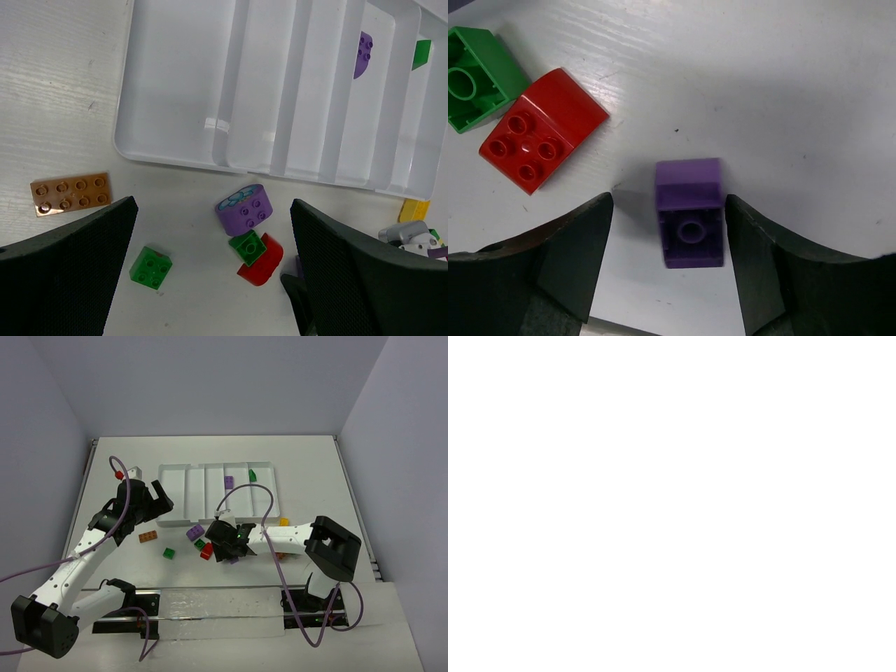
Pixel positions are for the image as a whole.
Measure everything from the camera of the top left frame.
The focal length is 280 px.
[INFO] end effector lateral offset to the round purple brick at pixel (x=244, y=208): right 3 centimeters
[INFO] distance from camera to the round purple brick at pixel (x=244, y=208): 29 centimeters
